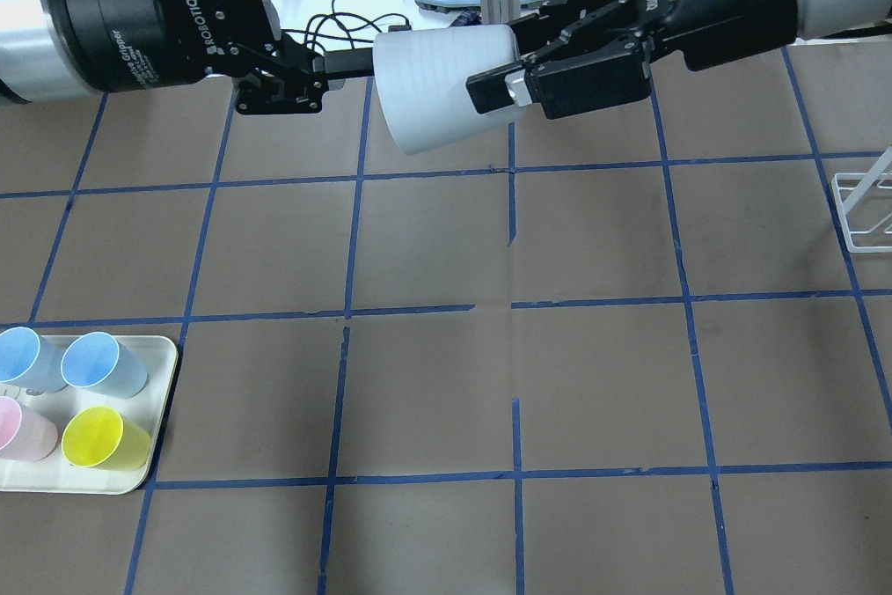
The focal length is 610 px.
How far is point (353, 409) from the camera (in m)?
0.832
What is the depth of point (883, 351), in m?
0.829
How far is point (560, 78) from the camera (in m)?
0.321
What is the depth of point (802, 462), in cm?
77.2
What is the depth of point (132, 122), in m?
1.072
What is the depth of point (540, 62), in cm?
34.0
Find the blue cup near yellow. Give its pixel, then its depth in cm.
(93, 359), 83.8 cm
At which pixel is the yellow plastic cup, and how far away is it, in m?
(96, 437), 0.800 m
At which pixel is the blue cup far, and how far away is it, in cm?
(15, 356), 84.3 cm
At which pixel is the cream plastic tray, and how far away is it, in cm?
(47, 415), 85.1 cm
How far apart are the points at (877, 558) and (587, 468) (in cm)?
35.1
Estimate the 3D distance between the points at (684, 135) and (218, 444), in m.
0.836
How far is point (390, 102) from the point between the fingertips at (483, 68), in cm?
6.7
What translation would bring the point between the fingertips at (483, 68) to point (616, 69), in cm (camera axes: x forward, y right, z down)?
-8.1, 7.0, 3.3
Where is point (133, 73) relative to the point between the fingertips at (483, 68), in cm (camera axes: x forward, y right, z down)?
-2.8, -20.7, 1.4
